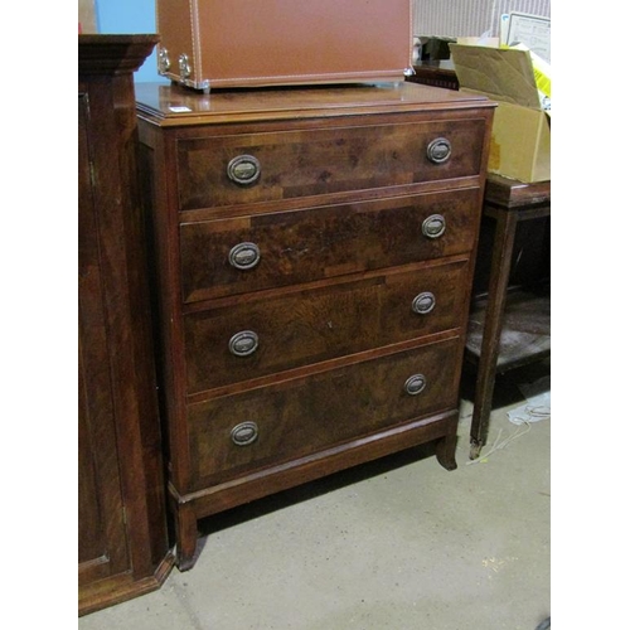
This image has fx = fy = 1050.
In this image, the depth of the chest of drawers at pixel (306, 280) is roughly 2.30 m.
From where the picture was taken, the top drawer at pixel (324, 161) is about 2.20 m away.
The range from the camera to the wooden table leg at pixel (493, 329) is 2.71 m.
From the viewpoint of this photo, the cardboard box at pixel (510, 110) is 2.57 m away.
The estimated distance from the wooden table leg at pixel (493, 329) to the cardboard box at pixel (510, 110) is 0.56 m.
Point (367, 10) is at a depth of 2.37 m.
